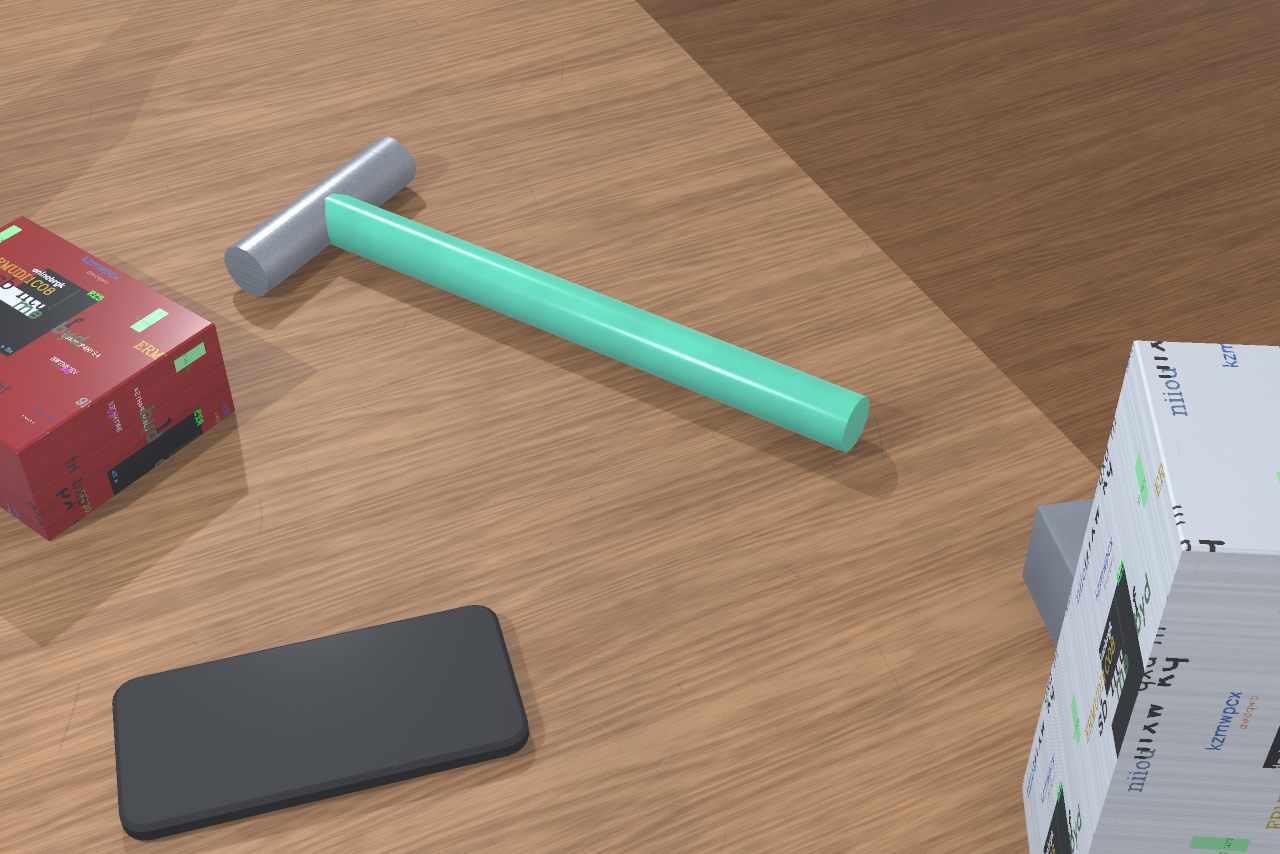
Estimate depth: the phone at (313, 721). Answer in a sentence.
Measured from the camera, the phone at (313, 721) is 578 millimetres away.

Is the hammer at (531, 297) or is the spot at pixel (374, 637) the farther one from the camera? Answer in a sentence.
Checking the hammer at (531, 297) against the spot at pixel (374, 637), the farther from the camera turns out to be the hammer at (531, 297).

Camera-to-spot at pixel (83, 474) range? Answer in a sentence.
The depth of the spot at pixel (83, 474) is 653 millimetres.

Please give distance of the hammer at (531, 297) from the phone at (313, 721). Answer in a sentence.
The direct distance between the hammer at (531, 297) and the phone at (313, 721) works out to 235 millimetres.

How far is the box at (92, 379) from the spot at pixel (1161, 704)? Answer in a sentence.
The estimated distance from the spot at pixel (1161, 704) to the box at (92, 379) is 432 millimetres.

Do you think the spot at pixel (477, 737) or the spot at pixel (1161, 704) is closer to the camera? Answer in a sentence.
Of the spot at pixel (1161, 704) and the spot at pixel (477, 737), the one nearer the lens is the spot at pixel (1161, 704).

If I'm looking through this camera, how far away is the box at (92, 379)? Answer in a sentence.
The box at (92, 379) has a depth from the camera of 652 millimetres.

